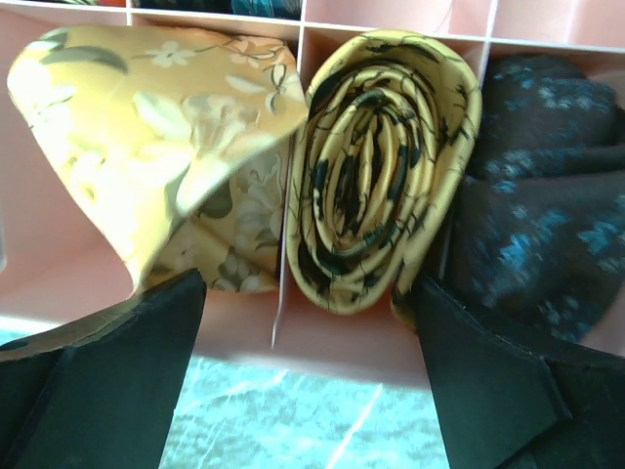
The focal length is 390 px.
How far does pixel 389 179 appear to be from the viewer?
14.2cm

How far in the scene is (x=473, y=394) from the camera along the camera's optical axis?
0.092 m

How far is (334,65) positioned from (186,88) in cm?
4.6

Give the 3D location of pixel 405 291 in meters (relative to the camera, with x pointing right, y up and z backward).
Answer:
(0.031, -0.021, -0.137)

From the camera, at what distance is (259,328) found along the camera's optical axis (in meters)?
0.149

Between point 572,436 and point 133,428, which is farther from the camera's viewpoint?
point 133,428

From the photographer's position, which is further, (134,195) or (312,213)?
(312,213)

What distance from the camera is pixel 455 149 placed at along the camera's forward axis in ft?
0.388

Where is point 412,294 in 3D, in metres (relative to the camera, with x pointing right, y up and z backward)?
(0.035, -0.023, -0.144)

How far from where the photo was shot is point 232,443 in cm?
25.8

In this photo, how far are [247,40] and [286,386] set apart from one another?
0.197 m

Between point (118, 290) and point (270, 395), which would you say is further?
point (270, 395)

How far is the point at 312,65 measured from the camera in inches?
5.33

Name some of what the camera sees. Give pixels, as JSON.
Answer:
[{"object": "rolled yellow tie", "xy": [381, 167]}, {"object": "floral tie", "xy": [146, 127]}]

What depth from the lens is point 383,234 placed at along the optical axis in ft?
0.478

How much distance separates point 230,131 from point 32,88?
0.057 meters

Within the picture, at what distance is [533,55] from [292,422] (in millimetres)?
237

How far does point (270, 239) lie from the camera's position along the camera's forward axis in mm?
149
